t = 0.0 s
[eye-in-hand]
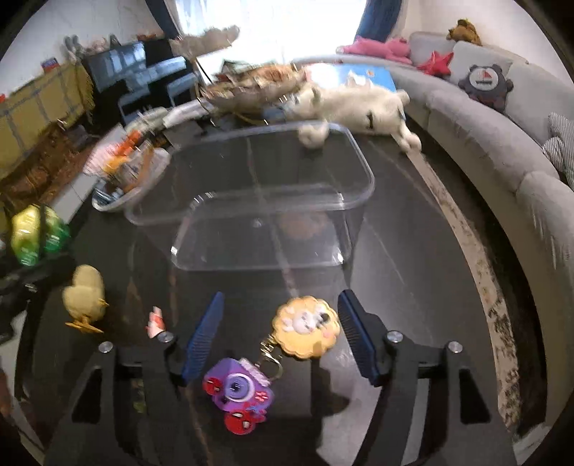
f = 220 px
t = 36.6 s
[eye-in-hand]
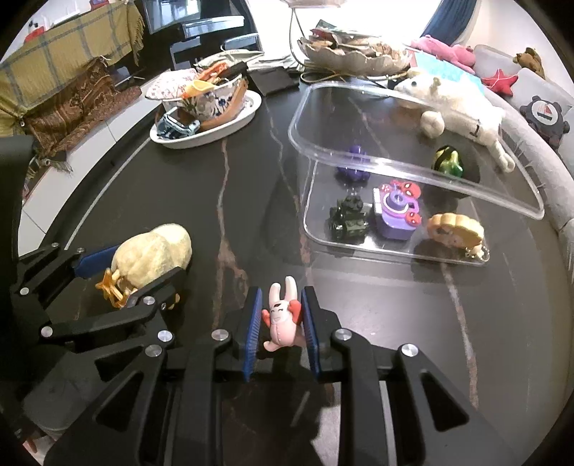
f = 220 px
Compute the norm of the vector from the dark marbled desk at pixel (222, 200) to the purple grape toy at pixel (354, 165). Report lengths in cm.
15.8

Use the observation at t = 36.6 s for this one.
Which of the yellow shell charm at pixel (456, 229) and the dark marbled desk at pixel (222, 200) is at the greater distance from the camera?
dark marbled desk

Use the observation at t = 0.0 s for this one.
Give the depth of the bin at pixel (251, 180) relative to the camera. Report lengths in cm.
31.4

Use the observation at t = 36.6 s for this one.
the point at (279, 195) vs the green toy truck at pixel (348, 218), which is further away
point at (279, 195)

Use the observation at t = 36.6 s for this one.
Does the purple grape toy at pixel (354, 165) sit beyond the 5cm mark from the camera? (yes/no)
yes

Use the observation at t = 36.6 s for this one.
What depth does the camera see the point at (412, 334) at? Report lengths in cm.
13.6

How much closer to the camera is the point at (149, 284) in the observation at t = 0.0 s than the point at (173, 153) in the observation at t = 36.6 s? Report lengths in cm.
6.7

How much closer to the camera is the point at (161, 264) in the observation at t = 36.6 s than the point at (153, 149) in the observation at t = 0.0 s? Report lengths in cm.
24.9

